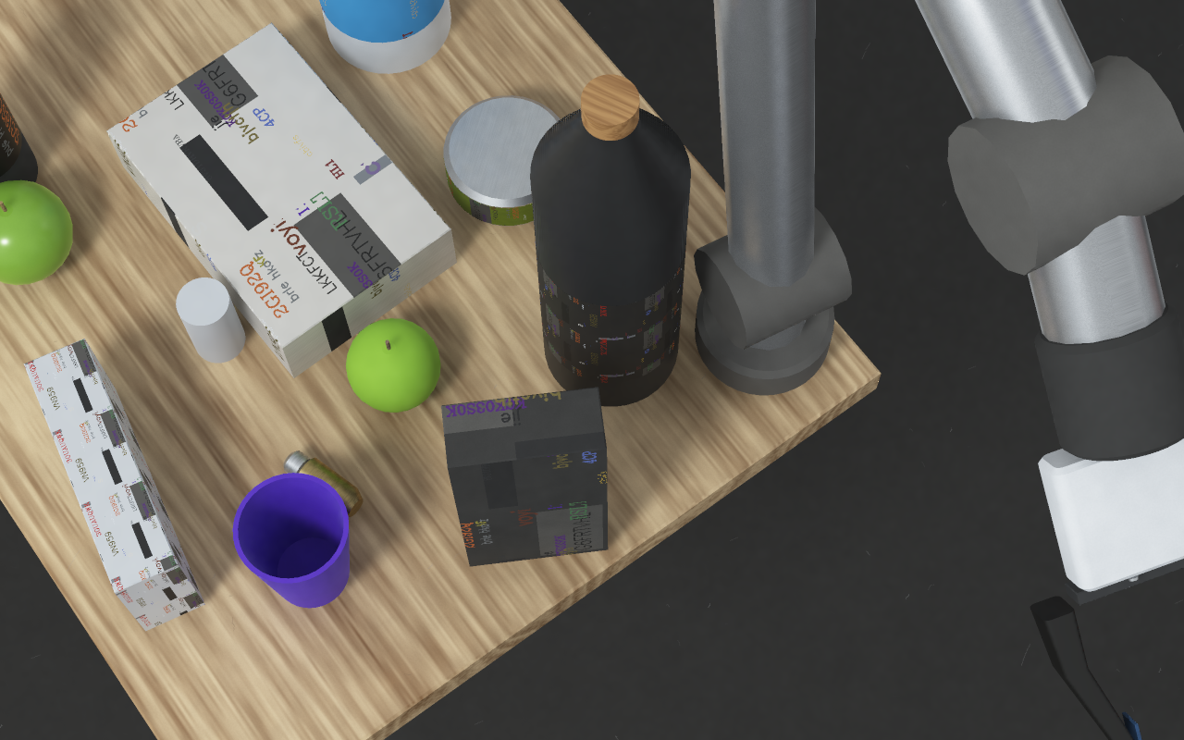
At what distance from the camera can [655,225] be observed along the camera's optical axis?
3.496 ft

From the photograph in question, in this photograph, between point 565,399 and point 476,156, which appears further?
point 476,156

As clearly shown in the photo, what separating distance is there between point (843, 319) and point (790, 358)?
3.103 feet

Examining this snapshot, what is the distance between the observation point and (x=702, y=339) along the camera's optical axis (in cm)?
126.4

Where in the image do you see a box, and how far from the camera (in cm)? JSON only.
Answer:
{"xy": [284, 198], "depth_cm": 128.5}

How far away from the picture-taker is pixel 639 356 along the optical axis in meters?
1.21

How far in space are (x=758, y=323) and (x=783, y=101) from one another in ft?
0.61

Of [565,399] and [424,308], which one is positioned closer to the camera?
[565,399]

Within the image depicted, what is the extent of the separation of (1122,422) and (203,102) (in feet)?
2.33

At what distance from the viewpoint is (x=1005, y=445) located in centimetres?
212.7

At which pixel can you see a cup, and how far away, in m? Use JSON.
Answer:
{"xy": [295, 537], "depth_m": 1.238}

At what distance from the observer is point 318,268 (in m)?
1.26

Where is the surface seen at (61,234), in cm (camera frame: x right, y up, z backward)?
(-34.4, 8.8, -128.5)

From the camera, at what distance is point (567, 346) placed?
3.979 feet

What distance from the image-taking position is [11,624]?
2061mm

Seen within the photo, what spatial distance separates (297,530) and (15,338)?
0.24 metres

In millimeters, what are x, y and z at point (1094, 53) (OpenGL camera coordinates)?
(587, 370, -2316)

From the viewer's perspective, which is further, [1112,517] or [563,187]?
[563,187]

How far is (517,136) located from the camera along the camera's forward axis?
1.32 meters
